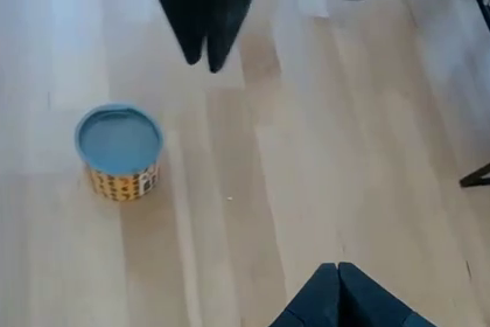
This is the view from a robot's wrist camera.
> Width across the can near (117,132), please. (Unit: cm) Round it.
6 cm
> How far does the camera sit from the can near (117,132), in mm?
310 mm, roughly.
